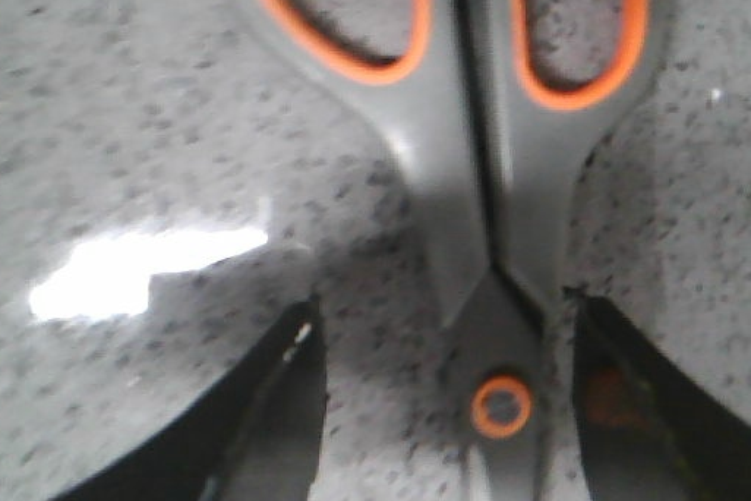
Prompt: Quick one: depth of the scissors at [491, 144]? Measure in cm. Round it.
Response: 13

Prompt: lateral/vertical alignment correction for the scissors at [491, 144]
Measure in cm. Round it. Positive means right and down.
Response: (+1, -3)

